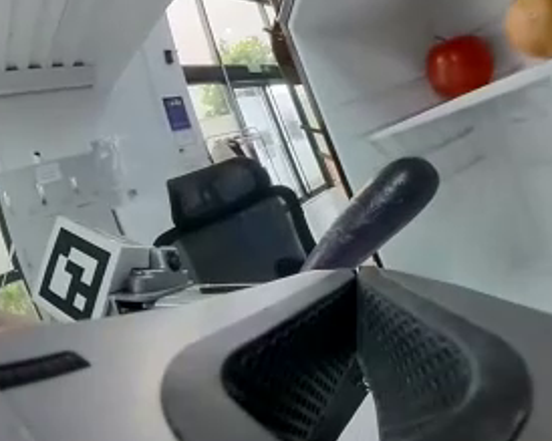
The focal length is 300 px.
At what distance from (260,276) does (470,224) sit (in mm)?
734

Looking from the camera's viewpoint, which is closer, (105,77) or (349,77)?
(349,77)

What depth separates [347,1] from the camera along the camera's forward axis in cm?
25.2

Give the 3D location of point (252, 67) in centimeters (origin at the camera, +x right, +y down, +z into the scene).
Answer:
(-49.6, -255.6, 484.6)

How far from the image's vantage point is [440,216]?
0.330 metres

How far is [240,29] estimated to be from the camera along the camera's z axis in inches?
185.22

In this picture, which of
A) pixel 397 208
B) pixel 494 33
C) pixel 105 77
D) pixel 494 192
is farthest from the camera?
pixel 105 77

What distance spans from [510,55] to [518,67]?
0.017m

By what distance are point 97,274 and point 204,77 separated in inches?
180.72

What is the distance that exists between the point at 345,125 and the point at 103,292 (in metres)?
0.260

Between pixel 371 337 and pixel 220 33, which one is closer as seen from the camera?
pixel 371 337

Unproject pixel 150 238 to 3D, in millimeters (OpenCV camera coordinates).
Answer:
(-1225, 210, 3115)

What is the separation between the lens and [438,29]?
0.959ft

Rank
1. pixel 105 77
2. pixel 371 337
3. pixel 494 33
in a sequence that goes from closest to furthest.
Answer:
1. pixel 371 337
2. pixel 494 33
3. pixel 105 77

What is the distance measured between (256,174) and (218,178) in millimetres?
130

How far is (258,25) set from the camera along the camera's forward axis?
16.393ft

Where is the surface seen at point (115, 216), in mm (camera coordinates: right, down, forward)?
(-1495, 22, 2913)

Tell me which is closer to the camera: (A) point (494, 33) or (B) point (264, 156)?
(A) point (494, 33)

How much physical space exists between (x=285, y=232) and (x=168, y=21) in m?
4.087

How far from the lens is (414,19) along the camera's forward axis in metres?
0.293

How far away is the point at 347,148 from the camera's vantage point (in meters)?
0.314

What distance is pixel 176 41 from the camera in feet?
12.730

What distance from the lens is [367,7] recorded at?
0.272m
